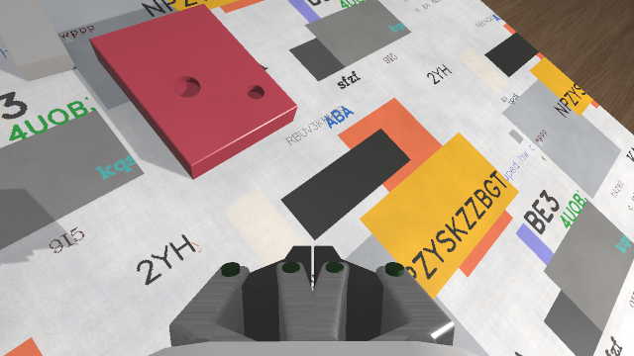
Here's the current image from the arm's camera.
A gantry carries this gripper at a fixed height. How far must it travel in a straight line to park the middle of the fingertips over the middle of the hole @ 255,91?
4.2 in
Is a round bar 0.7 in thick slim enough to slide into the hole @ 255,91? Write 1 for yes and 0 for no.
0
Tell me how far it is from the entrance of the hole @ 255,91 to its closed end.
0.2 in
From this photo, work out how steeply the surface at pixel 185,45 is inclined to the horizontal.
0 deg
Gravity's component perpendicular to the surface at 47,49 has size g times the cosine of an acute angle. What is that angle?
0 deg
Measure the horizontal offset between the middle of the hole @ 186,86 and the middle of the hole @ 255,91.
1.4 in
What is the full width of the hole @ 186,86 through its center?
0.6 in
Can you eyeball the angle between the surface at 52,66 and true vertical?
0 deg
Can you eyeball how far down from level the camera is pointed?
60 deg
